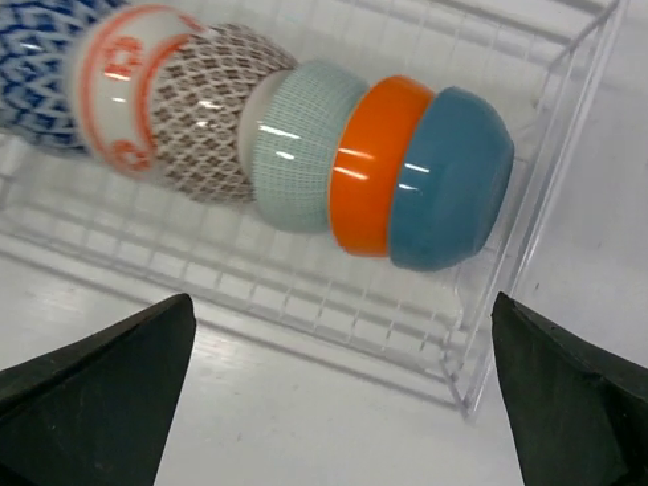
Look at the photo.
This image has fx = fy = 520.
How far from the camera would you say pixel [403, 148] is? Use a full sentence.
From where the picture was taken, pixel [403, 148] is about 10.8 inches away.

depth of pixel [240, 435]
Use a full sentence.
From the look of it, pixel [240, 435] is 16.9 inches from the camera.

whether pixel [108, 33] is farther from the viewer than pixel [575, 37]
no

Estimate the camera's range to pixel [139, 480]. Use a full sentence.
From the look of it, pixel [139, 480] is 4.6 inches from the camera.

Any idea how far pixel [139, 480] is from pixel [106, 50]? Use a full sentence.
The actual distance between pixel [139, 480] and pixel [106, 50] is close to 9.5 inches.

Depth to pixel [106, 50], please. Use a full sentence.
The scene depth at pixel [106, 50] is 11.3 inches.

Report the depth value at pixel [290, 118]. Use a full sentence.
The distance between the camera and pixel [290, 118] comes out to 10.9 inches.

